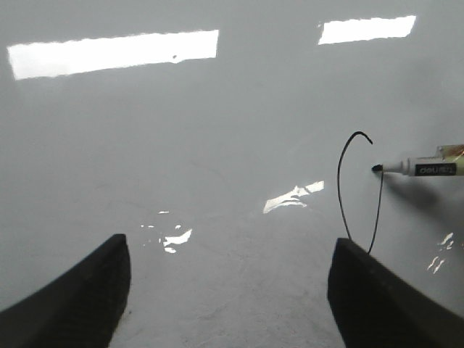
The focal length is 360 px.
> What direction, left or right, puts the gripper in line with the marker? Reply in plain English.
Right, judging by the image.
> Give the along-axis distance from the fingertip plane to the marker. No need to be exact. Reply in plain English.
About 151 mm, forward only.
